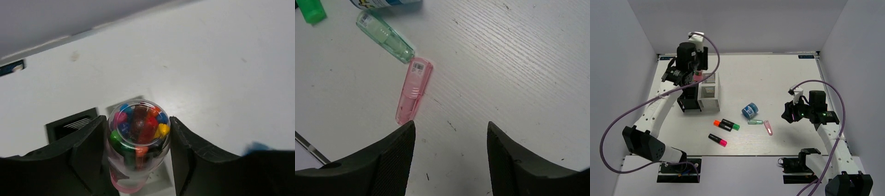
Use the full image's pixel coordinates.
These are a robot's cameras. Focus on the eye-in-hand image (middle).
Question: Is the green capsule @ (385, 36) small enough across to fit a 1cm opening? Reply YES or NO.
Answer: NO

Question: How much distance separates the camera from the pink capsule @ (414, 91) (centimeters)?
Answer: 26.2cm

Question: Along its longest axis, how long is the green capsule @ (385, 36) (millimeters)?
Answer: 86mm

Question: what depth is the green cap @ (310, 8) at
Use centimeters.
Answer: 27.7cm

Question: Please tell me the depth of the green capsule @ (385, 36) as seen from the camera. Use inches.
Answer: 10.5in

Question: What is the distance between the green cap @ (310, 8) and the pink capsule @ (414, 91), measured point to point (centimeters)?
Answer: 17.3cm

